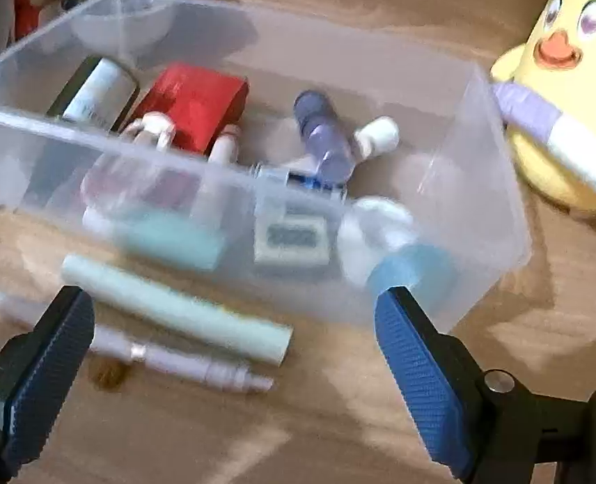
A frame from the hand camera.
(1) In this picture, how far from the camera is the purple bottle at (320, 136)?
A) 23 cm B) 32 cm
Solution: A
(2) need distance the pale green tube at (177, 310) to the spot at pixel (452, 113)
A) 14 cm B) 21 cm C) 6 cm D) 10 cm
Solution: B
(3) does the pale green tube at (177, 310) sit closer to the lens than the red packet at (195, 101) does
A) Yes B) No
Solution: A
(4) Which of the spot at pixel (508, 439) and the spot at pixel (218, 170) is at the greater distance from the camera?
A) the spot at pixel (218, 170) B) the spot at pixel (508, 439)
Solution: A
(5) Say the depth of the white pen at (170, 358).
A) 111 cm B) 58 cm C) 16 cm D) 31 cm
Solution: C
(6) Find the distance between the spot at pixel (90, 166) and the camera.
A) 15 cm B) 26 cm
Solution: A
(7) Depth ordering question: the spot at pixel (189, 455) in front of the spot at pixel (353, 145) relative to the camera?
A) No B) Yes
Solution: B
